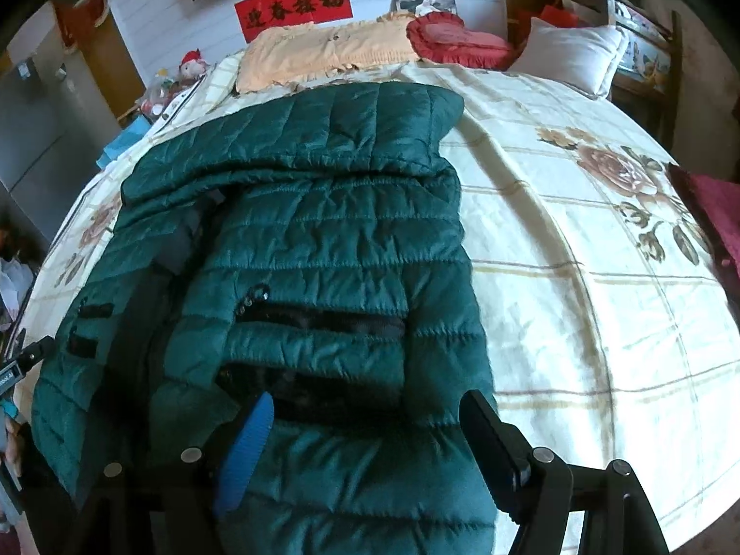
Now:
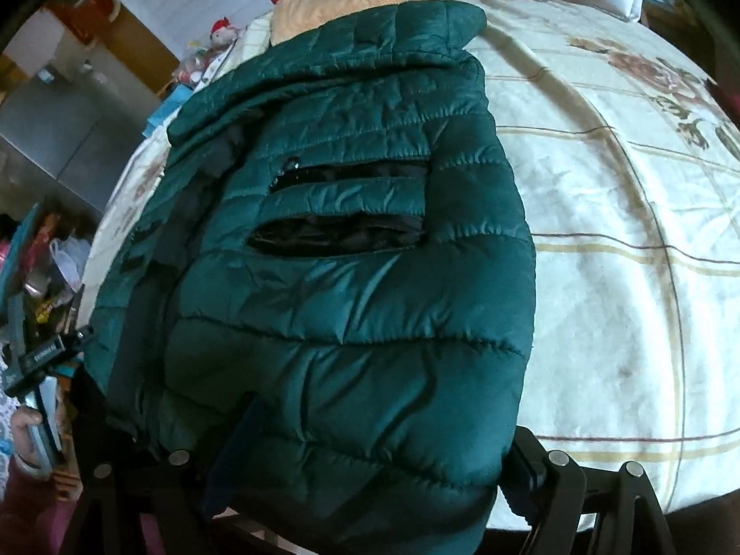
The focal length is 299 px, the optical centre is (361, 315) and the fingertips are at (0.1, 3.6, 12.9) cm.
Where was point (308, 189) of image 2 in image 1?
[281, 334]
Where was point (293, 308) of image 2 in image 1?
[282, 476]
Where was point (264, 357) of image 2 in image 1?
[258, 517]
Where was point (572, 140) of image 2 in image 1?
[540, 277]
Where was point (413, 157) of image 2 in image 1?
[390, 313]
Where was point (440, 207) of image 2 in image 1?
[418, 384]
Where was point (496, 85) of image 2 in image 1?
[469, 200]
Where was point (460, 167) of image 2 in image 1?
[440, 340]
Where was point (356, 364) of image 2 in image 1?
[353, 538]
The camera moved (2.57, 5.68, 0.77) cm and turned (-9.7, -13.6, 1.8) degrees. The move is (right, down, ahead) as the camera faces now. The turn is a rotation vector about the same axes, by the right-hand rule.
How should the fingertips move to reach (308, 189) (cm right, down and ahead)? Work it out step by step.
In image 1: (281, 334)
Lens distortion: too large to triangulate
Estimated depth ≈ 16.1 cm
Right of the camera ≈ -3.1 cm
Down from the camera ≈ -7.3 cm
From the fingertips = (right, down, depth) - fingertips = (-3.1, -7.3, 16.1) - (0.1, 3.6, 12.9) = (-3.2, -10.9, 3.2) cm
Would closing now pinch that exact spot? no
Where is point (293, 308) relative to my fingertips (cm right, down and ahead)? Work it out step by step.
In image 1: (282, 476)
Lens distortion: too large to triangulate
Estimated depth ≈ 12.9 cm
Right of the camera = (x - centre x) · depth / focal length = (293 - 361) · 12.9 / 299 = -2.9 cm
Down from the camera = (y - centre y) · depth / focal length = (308 - 315) · 12.9 / 299 = -0.3 cm
From the fingertips = (right, down, depth) - fingertips = (-2.9, -0.3, 12.9) - (0.1, 3.6, 12.9) = (-3.0, -3.9, 0.0) cm
Would closing now pinch that exact spot? no
